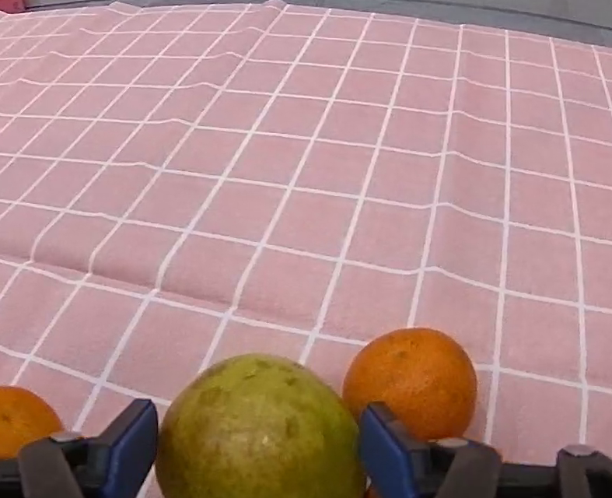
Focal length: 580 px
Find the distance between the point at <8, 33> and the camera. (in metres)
0.532 m
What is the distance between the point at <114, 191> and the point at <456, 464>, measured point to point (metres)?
0.271 m
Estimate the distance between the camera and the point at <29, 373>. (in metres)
0.230 m
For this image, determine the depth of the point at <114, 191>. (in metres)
0.315 m
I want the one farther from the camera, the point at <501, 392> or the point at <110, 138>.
the point at <110, 138>
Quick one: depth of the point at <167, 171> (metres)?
0.326 m
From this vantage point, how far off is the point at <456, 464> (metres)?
0.089 m
